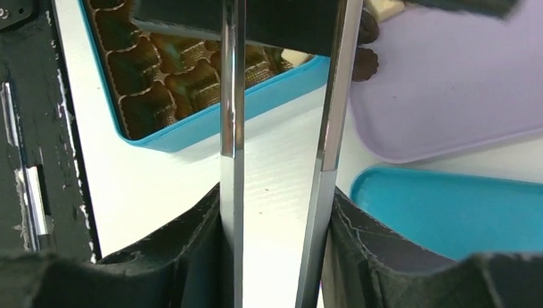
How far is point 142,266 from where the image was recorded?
6.6cm

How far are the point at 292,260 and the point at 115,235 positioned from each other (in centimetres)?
17.0

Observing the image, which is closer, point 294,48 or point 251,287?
point 294,48

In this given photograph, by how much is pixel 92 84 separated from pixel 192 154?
134 millimetres

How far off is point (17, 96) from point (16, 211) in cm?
12.0

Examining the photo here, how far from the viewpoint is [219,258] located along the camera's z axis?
3.99 inches

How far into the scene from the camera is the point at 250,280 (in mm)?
332

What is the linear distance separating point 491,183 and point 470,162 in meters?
0.02

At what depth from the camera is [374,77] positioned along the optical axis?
1.045ft

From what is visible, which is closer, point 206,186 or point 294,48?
point 294,48

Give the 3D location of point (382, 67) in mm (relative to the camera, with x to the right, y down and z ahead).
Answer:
(93, -72, 318)

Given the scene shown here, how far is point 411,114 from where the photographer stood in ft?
1.01

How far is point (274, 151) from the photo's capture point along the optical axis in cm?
33.7

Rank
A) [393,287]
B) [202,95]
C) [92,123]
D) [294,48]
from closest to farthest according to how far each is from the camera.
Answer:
[393,287]
[294,48]
[202,95]
[92,123]

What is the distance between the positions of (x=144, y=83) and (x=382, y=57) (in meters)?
0.21

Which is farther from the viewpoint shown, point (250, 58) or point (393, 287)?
point (250, 58)

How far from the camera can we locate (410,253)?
0.08m

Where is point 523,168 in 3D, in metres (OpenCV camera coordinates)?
(0.192, 0.011, 0.287)

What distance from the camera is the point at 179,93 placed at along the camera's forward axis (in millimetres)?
338

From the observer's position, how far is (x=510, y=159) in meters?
0.29

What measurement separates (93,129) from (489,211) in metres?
0.36

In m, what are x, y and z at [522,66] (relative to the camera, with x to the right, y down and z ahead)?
(0.196, -0.068, 0.291)

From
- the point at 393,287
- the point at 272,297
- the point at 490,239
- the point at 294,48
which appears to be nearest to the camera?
the point at 393,287
